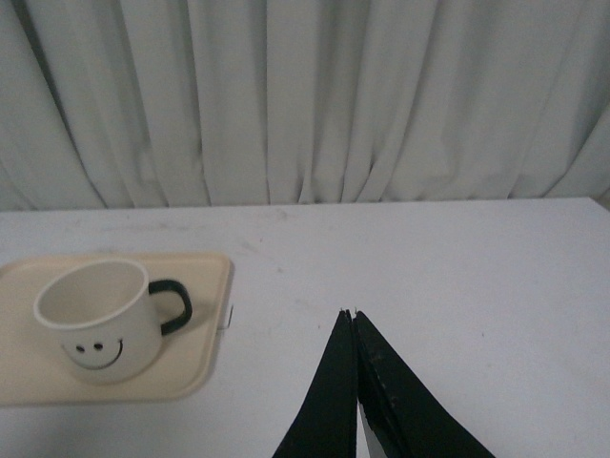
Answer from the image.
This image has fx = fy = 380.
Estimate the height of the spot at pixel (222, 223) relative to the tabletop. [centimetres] 0.0
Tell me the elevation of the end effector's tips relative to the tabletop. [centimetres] 25.4
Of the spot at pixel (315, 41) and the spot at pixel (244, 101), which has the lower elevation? spot at pixel (244, 101)
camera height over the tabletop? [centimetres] 32.8
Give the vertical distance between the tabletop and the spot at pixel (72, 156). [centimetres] 10.5
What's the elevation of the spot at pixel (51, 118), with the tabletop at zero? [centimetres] 16.7
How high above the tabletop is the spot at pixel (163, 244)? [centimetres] 0.0
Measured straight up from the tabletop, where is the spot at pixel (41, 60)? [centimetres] 24.0
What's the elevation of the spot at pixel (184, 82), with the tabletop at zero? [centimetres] 21.5
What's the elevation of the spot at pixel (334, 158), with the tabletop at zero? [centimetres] 9.0
